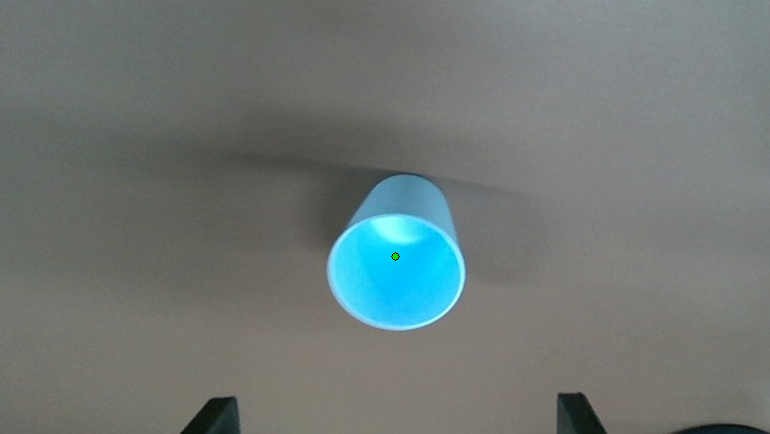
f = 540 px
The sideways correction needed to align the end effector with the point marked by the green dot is 0.015 metres to the left.
